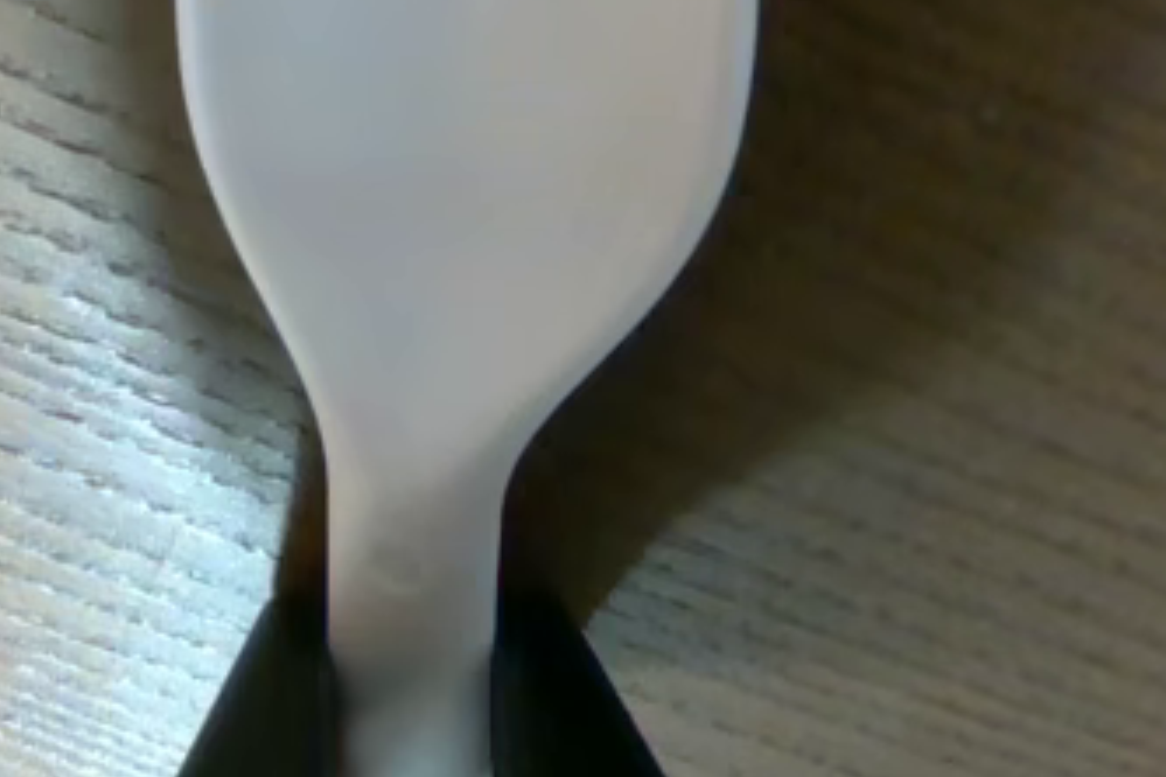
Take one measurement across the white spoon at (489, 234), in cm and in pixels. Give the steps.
True size ≈ 2.9 cm
Edge pixels: (232, 234), (698, 234)
Apparent size = 698 - 232 = 466 px
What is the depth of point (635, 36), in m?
0.065
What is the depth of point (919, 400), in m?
0.082
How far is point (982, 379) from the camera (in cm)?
8.1
